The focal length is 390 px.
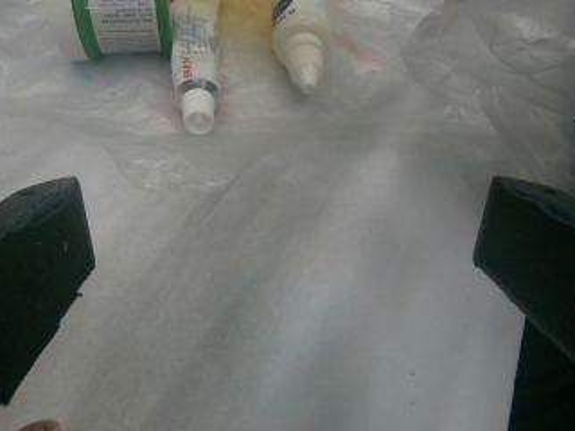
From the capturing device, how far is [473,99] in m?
0.220

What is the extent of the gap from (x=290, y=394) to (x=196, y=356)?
32 millimetres

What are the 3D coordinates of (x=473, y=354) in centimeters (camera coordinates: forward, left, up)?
(13.7, -6.3, -4.8)

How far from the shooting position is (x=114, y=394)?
0.377 feet

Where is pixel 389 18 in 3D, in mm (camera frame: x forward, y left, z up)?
(260, -66, 130)

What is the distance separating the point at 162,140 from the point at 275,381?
0.377 ft

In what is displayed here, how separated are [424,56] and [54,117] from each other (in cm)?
20.7

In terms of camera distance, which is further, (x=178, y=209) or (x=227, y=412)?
(x=178, y=209)

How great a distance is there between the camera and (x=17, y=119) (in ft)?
0.567

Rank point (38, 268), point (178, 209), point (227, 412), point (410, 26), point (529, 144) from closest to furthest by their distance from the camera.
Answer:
point (38, 268) < point (227, 412) < point (178, 209) < point (529, 144) < point (410, 26)

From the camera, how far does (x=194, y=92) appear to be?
0.176 meters

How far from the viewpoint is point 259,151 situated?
179 millimetres

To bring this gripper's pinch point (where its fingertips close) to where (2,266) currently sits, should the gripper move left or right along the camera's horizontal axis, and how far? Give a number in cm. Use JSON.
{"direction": "left", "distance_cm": 4.2}

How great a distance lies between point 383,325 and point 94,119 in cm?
15.6

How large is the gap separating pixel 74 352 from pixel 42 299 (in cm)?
6.6

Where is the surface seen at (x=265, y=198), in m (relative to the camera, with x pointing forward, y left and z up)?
(0.164, 0.010, 0.007)

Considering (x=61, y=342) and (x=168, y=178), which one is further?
(x=168, y=178)

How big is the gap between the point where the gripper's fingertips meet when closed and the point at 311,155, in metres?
0.079

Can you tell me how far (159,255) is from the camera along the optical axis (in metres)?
0.143

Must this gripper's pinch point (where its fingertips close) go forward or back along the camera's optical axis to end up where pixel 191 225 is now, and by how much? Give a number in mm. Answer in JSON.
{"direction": "forward", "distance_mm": 45}

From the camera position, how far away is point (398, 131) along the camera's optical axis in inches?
7.79

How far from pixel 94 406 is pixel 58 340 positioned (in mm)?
25

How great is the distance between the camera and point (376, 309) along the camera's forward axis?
5.59 inches

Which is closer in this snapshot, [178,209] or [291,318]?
[291,318]

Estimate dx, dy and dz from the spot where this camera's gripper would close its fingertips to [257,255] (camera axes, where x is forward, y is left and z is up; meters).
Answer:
(0.040, 0.010, -0.020)

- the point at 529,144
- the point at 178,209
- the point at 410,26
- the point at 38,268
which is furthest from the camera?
the point at 410,26

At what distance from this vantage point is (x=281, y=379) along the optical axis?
4.88 inches
